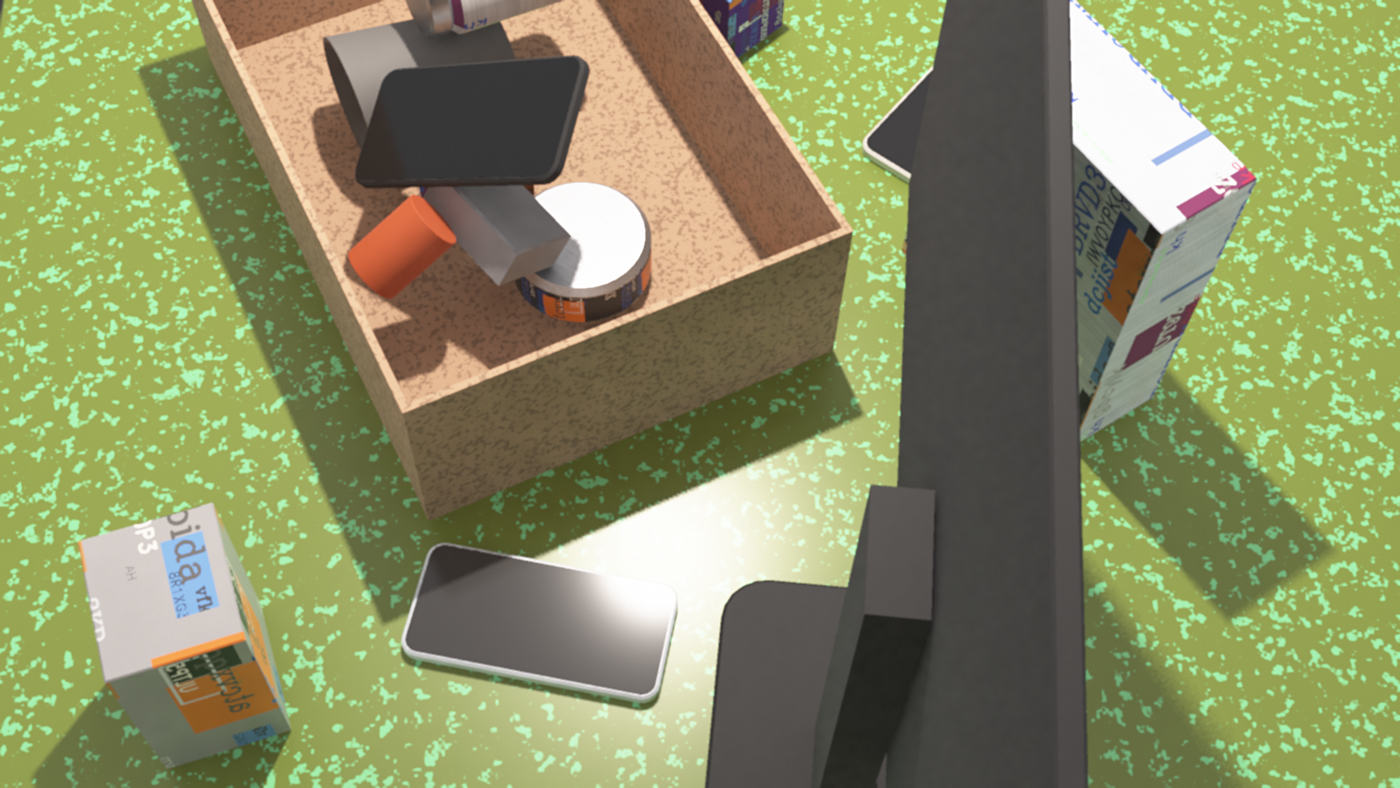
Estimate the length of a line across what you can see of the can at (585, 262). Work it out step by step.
Real span ~ 8.7 cm
Edges: (571, 321), (604, 185)
Span in pixels = sqrt((604 - 571)**2 + (321 - 185)**2) = 140 px
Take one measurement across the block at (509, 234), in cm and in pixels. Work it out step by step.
Real span ~ 6.5 cm
Edges: (463, 187), (542, 268)
Span in pixels = sqrt((542 - 463)**2 + (268 - 187)**2) = 113 px
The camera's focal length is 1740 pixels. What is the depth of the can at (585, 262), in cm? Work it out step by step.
Depth = focal length * real span / span in pixels = 1740 * 8.7 / 140 = 108.1 cm
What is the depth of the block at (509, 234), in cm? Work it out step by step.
Depth = focal length * real span / span in pixels = 1740 * 6.5 / 113 = 100.1 cm
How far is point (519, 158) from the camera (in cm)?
93.8
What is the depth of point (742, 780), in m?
0.893
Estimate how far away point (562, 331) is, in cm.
104.0
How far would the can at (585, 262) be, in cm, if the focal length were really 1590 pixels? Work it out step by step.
Depth = focal length * real span / span in pixels = 1590 * 8.7 / 140 = 98.8 cm
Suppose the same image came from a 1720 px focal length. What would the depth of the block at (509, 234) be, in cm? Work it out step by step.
Depth = focal length * real span / span in pixels = 1720 * 6.5 / 113 = 98.9 cm
